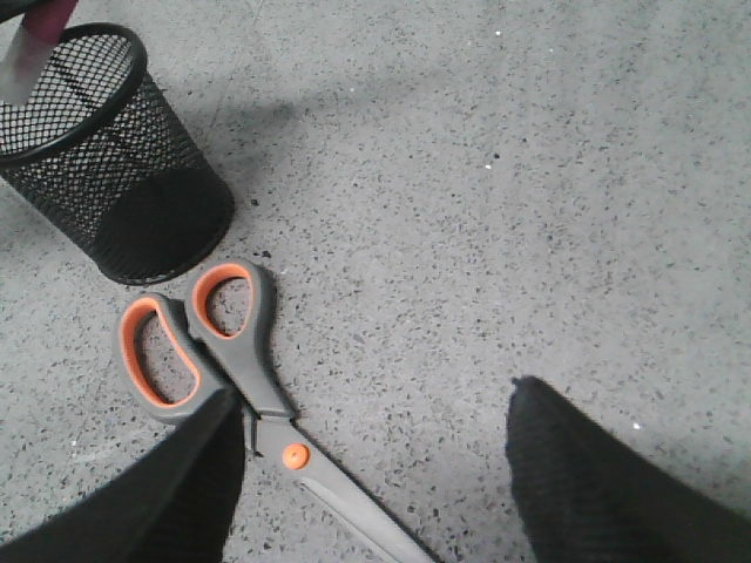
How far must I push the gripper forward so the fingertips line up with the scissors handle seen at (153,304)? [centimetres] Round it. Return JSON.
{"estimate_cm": 16}

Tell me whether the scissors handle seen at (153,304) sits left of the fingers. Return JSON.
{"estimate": true}

